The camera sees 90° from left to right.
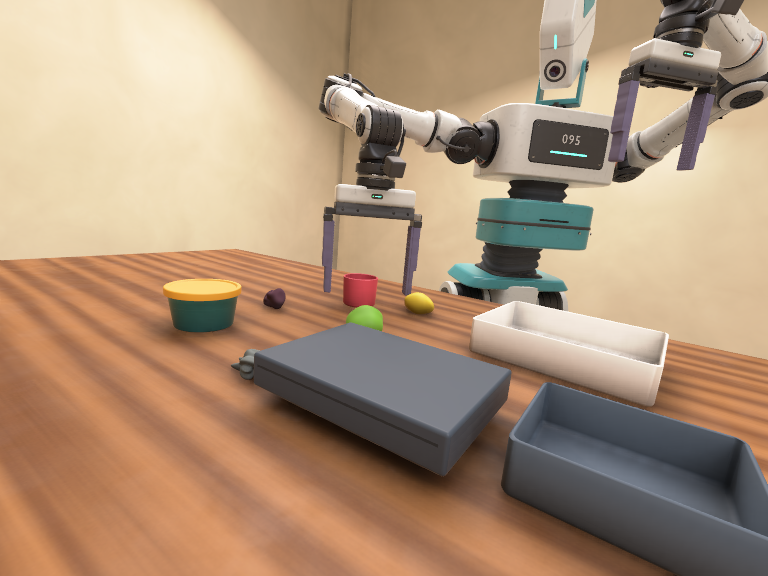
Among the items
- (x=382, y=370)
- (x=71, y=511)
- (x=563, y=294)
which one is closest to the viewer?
(x=71, y=511)

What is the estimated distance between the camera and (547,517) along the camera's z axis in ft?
0.754

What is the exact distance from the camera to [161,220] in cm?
197.9

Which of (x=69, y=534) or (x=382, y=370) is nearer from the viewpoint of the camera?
(x=69, y=534)

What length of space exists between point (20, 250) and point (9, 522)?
6.160ft

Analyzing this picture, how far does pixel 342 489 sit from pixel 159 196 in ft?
6.962

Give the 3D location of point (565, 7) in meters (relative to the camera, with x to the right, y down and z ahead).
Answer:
(0.388, -0.599, 0.824)

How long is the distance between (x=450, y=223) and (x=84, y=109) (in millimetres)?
1975

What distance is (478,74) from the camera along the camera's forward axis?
2.340 meters

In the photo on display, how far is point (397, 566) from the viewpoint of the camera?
0.624 feet

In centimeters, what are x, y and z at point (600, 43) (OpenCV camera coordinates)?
(111.1, -125.5, 197.9)

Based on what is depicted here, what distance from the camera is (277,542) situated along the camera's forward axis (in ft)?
0.649

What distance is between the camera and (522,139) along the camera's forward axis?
90.3cm

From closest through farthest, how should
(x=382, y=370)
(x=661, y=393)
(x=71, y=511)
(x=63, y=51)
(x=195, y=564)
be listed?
(x=195, y=564), (x=71, y=511), (x=382, y=370), (x=661, y=393), (x=63, y=51)

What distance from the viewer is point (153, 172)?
75.03 inches

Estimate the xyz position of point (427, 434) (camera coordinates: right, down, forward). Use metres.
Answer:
(0.026, 0.089, 0.235)

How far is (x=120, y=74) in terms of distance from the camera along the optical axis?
1.719 m

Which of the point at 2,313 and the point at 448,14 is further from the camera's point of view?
the point at 448,14

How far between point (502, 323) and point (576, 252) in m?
1.844

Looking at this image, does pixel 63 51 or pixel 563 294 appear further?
pixel 63 51

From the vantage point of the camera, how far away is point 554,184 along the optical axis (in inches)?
39.02

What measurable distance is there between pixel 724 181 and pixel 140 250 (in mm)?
2807

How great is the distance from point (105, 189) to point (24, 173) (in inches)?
10.94
